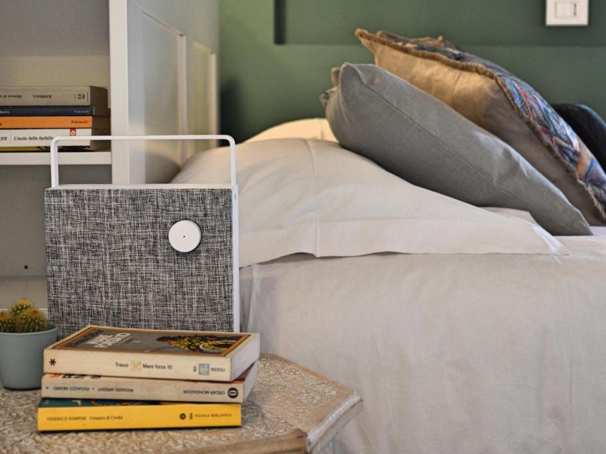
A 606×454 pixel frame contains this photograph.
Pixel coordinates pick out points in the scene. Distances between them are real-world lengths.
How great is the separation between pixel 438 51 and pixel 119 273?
103 cm

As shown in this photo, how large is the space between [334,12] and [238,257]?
1.66m

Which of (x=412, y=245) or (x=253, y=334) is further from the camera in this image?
(x=412, y=245)

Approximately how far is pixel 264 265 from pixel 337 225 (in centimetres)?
13

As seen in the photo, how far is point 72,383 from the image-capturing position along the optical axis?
0.73m

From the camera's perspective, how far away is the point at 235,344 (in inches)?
30.8

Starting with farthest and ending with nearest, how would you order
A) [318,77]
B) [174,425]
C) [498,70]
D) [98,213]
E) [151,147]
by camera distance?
[318,77]
[498,70]
[151,147]
[98,213]
[174,425]

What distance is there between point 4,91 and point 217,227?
522 mm

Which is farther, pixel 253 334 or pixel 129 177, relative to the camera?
pixel 129 177

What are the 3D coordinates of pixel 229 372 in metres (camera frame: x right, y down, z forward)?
(-0.07, 0.14, 0.73)

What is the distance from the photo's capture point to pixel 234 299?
0.92 metres

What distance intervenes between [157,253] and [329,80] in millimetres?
1673

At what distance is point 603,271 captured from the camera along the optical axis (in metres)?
1.05

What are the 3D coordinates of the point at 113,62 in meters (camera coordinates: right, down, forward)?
(-0.29, -0.26, 1.14)

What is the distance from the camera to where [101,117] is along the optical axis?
4.02 feet

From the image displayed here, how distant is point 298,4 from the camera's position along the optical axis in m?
2.45

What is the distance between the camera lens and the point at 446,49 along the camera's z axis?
1.69m

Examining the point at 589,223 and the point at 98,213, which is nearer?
the point at 98,213

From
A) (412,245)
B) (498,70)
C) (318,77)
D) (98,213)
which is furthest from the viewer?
(318,77)

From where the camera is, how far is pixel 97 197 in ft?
3.00

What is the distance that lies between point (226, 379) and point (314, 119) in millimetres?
1585

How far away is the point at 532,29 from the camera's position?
2484 mm

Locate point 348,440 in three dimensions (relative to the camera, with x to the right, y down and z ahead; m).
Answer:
(0.06, 0.29, 1.00)
